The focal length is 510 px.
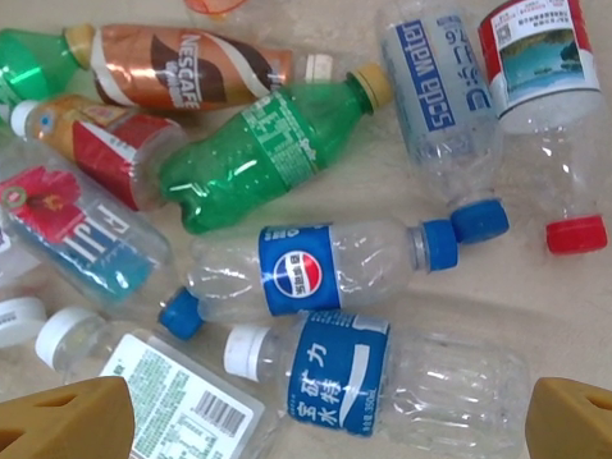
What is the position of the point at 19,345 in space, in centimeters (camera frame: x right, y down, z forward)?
(-20.0, 8.2, 36.1)

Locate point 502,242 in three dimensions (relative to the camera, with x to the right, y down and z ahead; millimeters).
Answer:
(127, 8, 320)

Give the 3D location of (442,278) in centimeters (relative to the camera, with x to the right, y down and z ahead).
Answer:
(8.7, 3.1, 32.0)

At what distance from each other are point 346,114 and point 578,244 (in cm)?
15.9

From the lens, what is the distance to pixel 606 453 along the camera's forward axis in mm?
68

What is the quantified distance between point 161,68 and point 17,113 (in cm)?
11.8

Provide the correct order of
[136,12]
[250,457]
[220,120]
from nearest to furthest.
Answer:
1. [250,457]
2. [220,120]
3. [136,12]

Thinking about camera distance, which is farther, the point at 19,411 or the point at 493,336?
the point at 493,336

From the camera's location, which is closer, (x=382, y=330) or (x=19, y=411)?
(x=19, y=411)

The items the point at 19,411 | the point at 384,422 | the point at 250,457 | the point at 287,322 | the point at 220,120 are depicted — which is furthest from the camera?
the point at 220,120

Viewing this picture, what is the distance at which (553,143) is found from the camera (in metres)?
0.28

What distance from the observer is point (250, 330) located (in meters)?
0.29

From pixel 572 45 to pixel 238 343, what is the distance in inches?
10.06

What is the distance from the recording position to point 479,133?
11.31 inches

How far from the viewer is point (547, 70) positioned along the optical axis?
0.28 meters

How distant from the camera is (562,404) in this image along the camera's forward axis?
0.08 meters

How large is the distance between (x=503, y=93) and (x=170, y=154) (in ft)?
0.70

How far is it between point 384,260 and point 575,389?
201mm

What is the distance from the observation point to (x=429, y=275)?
0.32 m

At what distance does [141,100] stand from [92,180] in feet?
0.23

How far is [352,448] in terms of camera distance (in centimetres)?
30.3

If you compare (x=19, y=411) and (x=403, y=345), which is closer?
(x=19, y=411)

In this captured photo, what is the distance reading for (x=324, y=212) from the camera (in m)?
0.35
